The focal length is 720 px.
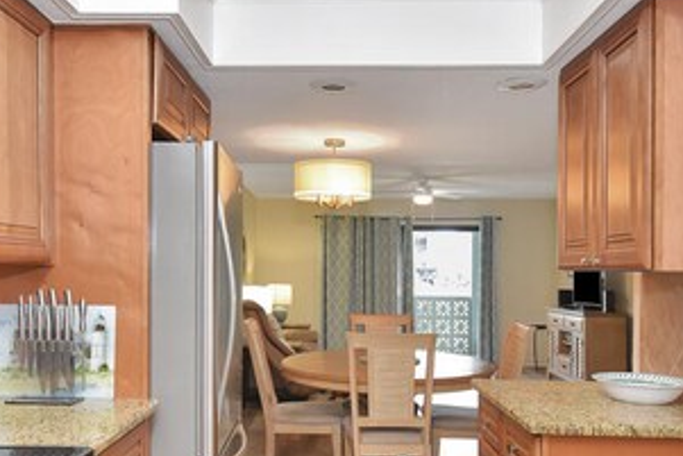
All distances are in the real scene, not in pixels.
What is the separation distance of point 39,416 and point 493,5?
2.20 meters

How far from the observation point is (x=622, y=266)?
2.31 meters

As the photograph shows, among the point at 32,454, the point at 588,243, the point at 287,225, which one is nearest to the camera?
the point at 32,454

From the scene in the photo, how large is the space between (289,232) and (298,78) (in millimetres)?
5813

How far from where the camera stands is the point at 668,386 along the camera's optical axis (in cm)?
230

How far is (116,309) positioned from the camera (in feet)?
7.39

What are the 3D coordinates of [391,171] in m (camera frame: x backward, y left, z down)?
(-6.38, -0.42, -0.48)

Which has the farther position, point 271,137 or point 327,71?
point 271,137

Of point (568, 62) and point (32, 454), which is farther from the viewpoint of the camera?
point (568, 62)

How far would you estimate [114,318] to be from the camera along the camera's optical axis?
88.6 inches

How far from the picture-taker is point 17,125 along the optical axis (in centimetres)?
203

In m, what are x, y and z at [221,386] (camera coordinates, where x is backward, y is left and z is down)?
(-2.38, 0.41, 0.54)

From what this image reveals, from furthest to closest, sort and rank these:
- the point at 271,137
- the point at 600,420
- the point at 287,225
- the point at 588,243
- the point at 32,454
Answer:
the point at 287,225 > the point at 271,137 > the point at 588,243 > the point at 600,420 > the point at 32,454

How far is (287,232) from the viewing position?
29.1 ft

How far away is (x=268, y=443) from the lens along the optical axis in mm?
4282

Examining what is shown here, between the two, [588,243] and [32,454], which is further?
[588,243]

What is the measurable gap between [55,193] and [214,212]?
1.68ft

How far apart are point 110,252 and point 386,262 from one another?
264 inches

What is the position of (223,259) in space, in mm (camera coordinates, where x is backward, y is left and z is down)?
(-2472, 415, 114)

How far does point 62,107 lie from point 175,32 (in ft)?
1.48

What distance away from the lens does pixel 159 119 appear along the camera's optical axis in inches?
96.5

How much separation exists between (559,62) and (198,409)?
1866mm

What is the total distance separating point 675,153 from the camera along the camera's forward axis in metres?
2.11
